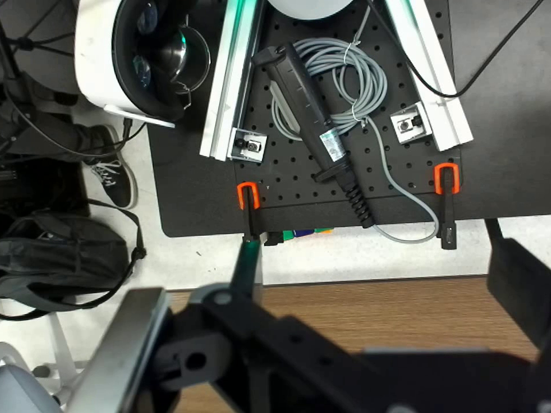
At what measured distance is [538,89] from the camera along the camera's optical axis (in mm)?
491

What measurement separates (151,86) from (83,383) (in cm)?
54.7

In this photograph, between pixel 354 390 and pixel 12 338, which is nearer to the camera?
pixel 354 390

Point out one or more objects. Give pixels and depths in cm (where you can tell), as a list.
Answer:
- coiled cable (363, 74)
- black bench (524, 115): 49.9 cm

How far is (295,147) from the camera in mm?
593

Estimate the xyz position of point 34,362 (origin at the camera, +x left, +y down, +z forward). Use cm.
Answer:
(75.7, 49.2, 138.6)

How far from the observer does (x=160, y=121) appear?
56.8 centimetres

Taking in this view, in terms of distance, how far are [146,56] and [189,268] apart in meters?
1.043

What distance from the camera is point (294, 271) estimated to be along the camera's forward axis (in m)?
1.309

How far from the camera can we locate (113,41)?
19.71 inches

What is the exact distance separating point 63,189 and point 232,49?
117.8cm

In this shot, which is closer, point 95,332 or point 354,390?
point 354,390

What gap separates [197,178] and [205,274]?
921 millimetres

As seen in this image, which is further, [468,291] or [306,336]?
[468,291]

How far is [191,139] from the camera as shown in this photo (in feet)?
2.133

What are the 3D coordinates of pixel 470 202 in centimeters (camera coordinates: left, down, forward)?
(-25.5, -0.5, 53.3)

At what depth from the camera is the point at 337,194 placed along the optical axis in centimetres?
58.3

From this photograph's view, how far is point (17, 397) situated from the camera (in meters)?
0.918
